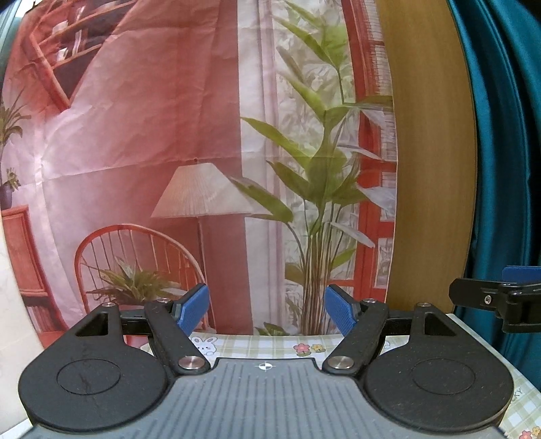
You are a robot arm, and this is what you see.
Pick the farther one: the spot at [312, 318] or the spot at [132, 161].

spot at [312, 318]

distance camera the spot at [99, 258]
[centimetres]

57.1

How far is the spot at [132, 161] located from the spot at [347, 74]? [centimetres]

54.8

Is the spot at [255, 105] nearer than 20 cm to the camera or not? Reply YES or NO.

NO

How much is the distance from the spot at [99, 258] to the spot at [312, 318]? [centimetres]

59.8

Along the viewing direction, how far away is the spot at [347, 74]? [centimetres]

51.0

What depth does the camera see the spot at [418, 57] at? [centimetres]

45.9

